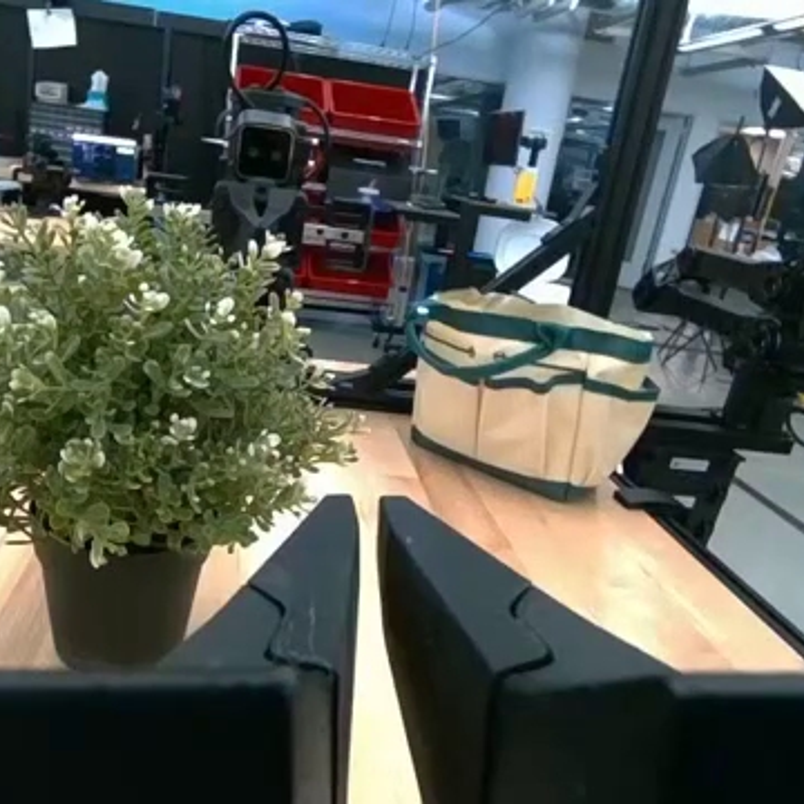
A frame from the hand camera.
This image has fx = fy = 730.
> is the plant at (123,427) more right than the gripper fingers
no
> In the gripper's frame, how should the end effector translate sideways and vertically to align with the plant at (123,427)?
It's 7.4 cm to the left and 3.7 cm down.
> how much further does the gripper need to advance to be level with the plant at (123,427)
Estimated 13.8 cm.
